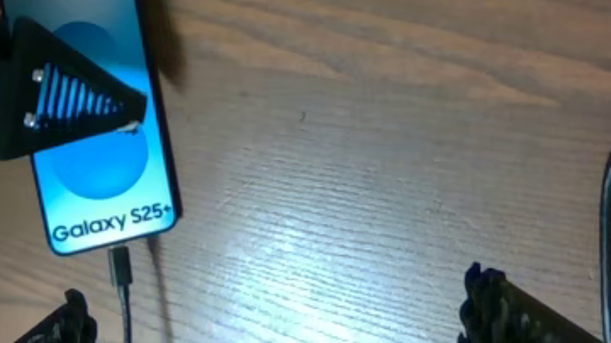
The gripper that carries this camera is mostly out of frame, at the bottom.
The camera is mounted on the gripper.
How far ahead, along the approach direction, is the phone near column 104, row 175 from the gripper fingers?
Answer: 20.1 centimetres
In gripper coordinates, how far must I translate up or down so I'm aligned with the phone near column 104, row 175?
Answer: Down: 7.8 centimetres
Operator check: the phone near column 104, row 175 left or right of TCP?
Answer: Left
